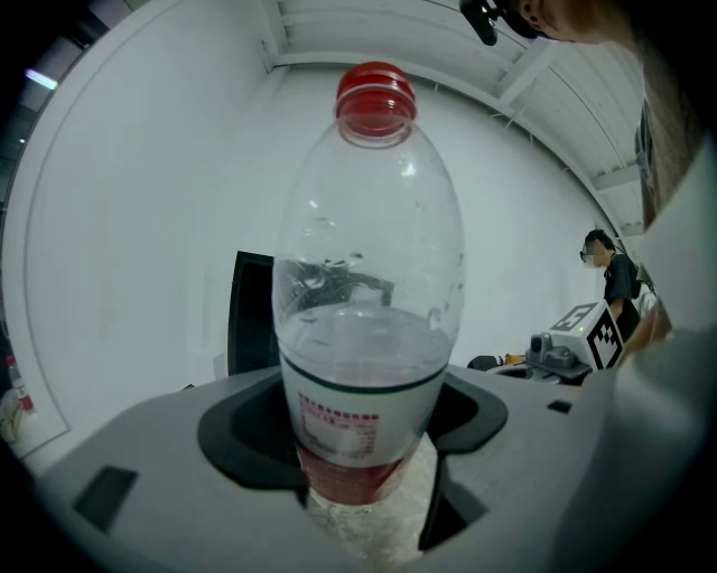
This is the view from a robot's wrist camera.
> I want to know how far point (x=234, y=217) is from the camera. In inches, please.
about 32.5 inches
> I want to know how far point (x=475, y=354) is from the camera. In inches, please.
about 38.6 inches
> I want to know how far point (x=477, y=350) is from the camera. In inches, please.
about 38.6 inches
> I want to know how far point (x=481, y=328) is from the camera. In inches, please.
about 38.3 inches
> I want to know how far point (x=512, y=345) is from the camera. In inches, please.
about 40.6 inches
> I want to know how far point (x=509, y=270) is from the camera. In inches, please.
about 39.3 inches
